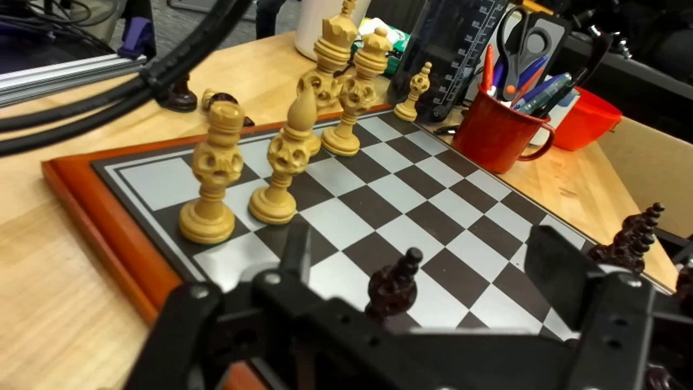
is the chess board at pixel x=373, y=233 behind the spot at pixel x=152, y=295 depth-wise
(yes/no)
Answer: yes
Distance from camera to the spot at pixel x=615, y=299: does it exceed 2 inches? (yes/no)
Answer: yes
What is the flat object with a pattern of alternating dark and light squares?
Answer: It is a chess board.
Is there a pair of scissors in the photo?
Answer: Yes, there is a pair of scissors.
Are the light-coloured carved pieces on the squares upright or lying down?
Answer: Upright
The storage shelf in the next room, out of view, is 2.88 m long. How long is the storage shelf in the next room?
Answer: The storage shelf is 2.88 m long.
